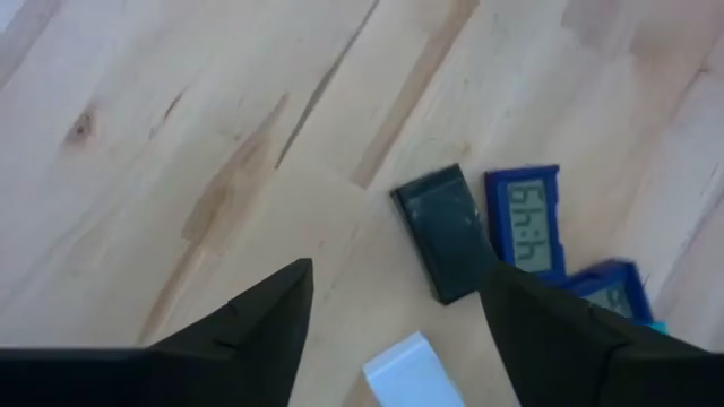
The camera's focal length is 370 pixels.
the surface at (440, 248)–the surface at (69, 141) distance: 178 millimetres
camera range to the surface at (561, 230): 201 millimetres
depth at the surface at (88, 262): 167 millimetres
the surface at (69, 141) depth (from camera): 165 millimetres
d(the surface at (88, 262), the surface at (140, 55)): 99 millimetres
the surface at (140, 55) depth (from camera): 169 millimetres
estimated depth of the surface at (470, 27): 193 millimetres
